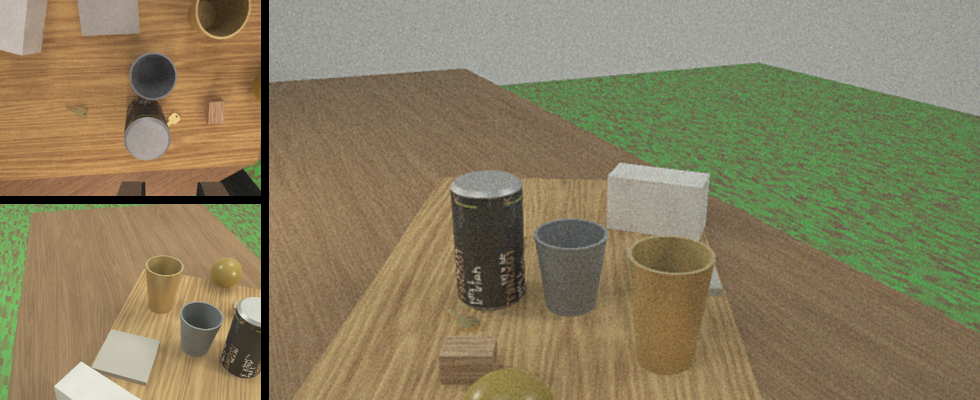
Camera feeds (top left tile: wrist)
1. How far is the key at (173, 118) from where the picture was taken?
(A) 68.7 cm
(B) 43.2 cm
B
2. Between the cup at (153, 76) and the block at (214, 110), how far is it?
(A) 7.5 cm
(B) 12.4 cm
B
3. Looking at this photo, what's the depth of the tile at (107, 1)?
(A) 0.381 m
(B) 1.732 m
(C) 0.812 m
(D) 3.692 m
A
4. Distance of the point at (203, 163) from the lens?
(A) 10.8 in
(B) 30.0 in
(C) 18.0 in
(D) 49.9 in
C
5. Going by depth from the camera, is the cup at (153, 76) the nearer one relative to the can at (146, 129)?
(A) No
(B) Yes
A
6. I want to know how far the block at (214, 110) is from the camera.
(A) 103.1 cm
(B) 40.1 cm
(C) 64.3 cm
B
